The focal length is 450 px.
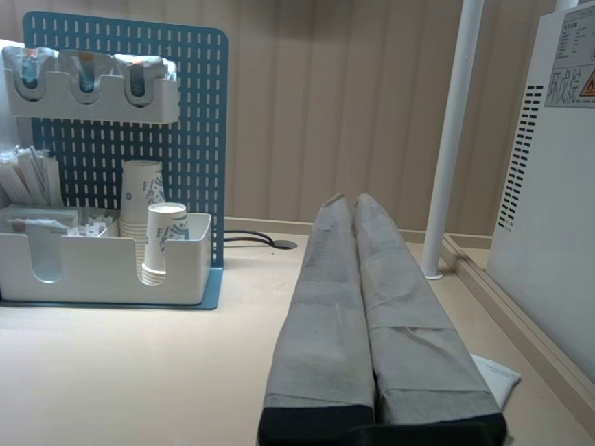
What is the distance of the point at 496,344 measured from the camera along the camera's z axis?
619 millimetres

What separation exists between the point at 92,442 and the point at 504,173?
929 mm

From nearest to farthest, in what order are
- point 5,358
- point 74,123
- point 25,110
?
point 5,358 → point 25,110 → point 74,123

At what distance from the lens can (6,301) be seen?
633 millimetres

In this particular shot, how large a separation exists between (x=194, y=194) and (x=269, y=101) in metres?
0.312

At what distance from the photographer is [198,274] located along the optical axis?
64.2cm

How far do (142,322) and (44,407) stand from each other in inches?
6.99

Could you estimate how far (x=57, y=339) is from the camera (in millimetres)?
555

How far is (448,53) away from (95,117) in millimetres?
691

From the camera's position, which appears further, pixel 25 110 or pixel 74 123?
pixel 74 123

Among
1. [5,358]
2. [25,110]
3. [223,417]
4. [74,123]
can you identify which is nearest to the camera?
[223,417]

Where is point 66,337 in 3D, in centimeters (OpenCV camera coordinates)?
(-28.4, 14.1, 56.2)

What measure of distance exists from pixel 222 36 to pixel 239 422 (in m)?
0.542

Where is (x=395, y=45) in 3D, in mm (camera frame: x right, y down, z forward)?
(201, -362, 921)

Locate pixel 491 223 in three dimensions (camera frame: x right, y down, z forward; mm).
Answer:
(449, 0, 1026)

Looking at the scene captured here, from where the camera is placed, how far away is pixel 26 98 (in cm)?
60.0

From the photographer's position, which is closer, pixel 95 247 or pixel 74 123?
pixel 95 247

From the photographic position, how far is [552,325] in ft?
1.982

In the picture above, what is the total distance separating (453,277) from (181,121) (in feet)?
1.845

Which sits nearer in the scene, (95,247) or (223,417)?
(223,417)

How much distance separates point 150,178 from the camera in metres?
0.674

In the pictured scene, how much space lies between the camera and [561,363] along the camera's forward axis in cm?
53.9

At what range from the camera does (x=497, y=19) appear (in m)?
0.904
